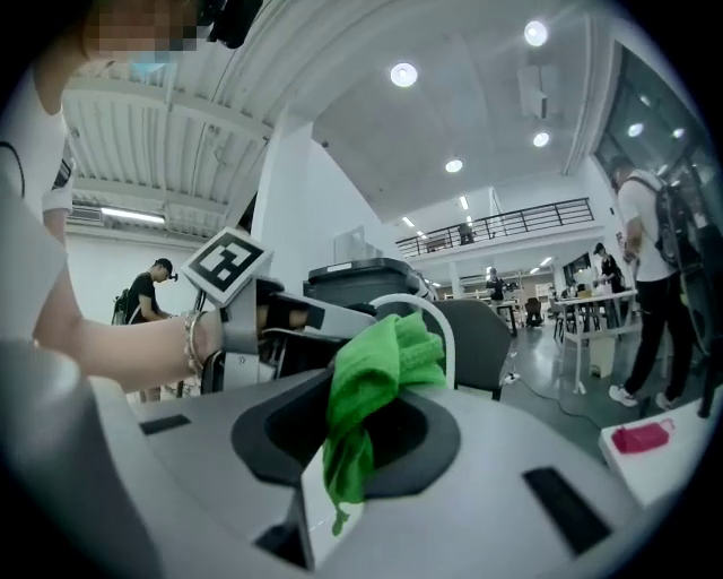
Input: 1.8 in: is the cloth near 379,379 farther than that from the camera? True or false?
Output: true
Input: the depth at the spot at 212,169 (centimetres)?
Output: about 151.1 cm
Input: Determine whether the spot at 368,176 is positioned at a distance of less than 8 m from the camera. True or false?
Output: true
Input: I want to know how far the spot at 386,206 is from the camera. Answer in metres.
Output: about 5.840 m
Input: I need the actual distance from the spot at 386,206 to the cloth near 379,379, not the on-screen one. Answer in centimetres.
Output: about 663.5 cm
